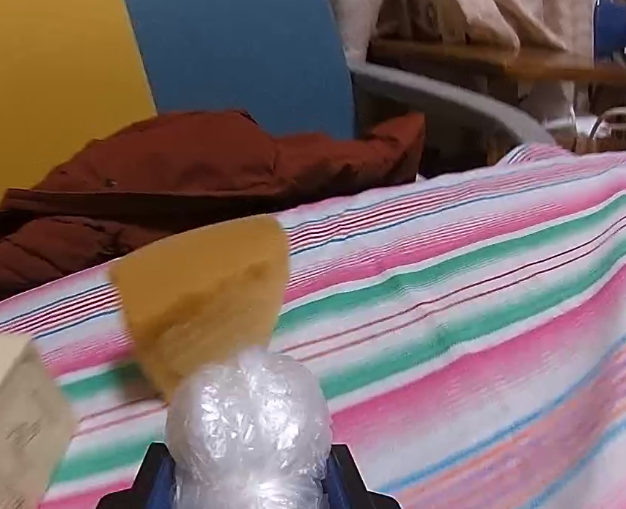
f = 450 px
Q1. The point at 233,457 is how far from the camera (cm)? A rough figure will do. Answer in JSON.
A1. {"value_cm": 10}

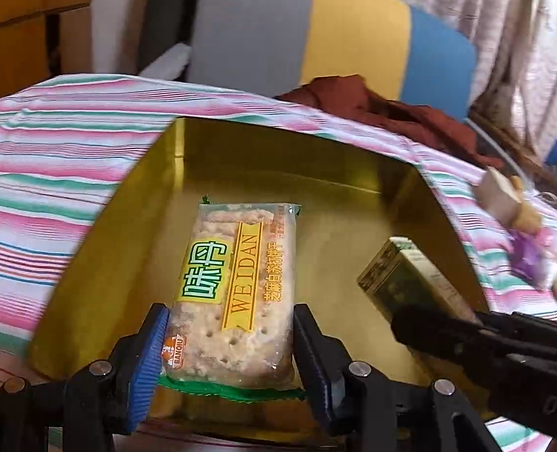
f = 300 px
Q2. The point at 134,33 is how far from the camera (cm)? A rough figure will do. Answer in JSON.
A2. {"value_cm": 98}

